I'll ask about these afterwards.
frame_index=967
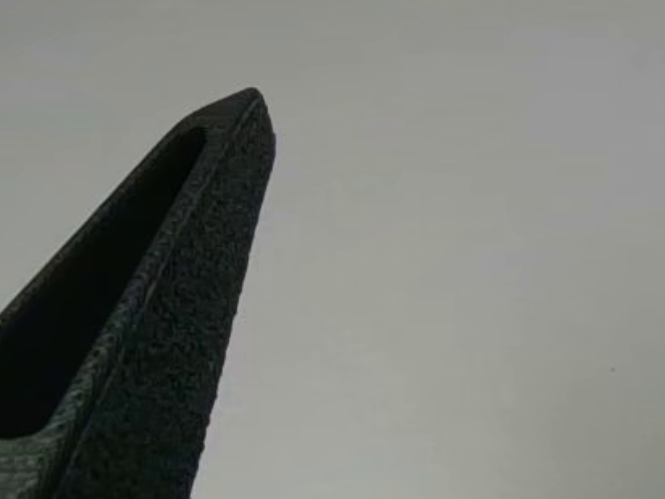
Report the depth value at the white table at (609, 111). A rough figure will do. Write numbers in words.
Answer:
Thirty-two centimetres
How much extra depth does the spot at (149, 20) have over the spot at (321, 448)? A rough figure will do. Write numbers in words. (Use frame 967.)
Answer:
Seventeen centimetres
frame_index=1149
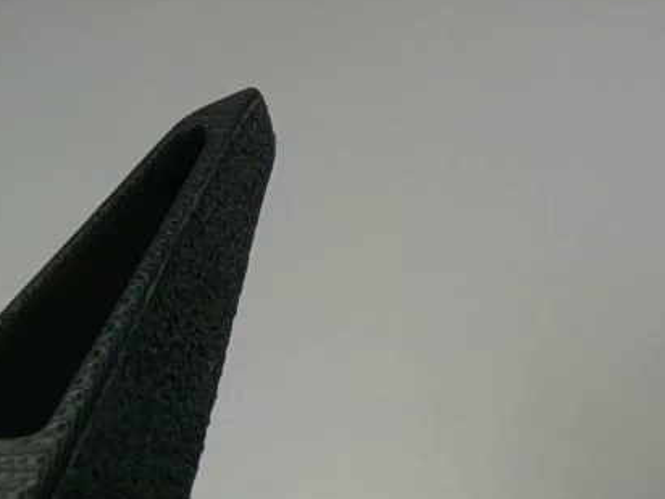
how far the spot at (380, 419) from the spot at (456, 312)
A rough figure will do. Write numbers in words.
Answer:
Four centimetres
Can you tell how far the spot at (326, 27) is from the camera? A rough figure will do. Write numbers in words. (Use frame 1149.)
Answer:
Forty centimetres
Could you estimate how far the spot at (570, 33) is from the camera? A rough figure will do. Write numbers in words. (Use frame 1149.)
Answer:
Thirty-six centimetres
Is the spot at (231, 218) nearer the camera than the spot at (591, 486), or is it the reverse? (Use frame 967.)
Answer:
The spot at (231, 218)
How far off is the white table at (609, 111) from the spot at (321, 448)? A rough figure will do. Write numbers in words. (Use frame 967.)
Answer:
Fourteen centimetres
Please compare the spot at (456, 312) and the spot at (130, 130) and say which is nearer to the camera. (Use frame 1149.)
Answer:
The spot at (456, 312)
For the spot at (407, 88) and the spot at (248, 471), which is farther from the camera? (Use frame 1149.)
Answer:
The spot at (407, 88)
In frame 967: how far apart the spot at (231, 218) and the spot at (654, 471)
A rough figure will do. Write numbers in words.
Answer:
Fifteen centimetres
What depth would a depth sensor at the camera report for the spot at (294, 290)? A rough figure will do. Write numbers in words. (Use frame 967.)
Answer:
Thirty-one centimetres
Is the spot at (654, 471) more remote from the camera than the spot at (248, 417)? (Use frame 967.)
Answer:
No
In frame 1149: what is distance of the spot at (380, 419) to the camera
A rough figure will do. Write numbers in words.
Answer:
Twenty-seven centimetres
